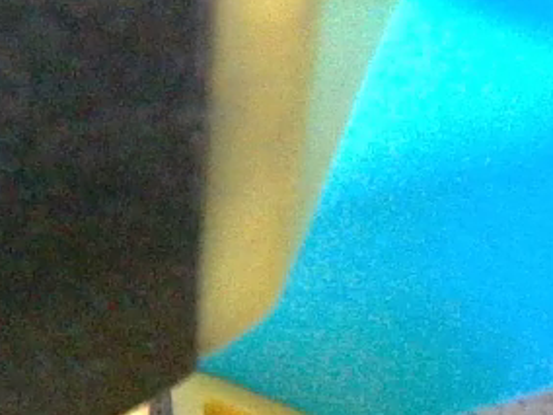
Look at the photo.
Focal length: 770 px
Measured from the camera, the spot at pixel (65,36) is 25 mm away.
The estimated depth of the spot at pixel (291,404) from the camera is 86 mm.
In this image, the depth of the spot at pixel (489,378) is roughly 71 mm.
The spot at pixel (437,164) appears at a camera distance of 67 mm.
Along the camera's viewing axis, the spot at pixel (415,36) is 65 mm out.
